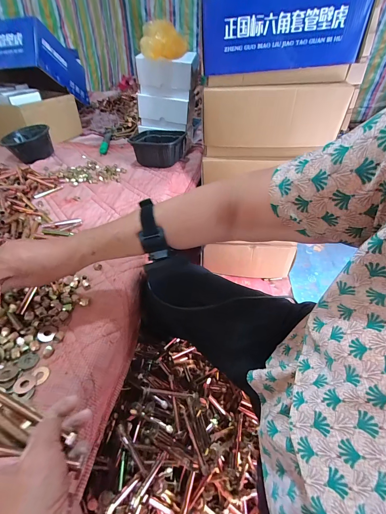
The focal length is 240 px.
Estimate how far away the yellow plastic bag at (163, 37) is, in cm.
75.5
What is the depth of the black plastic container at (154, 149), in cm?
82.3
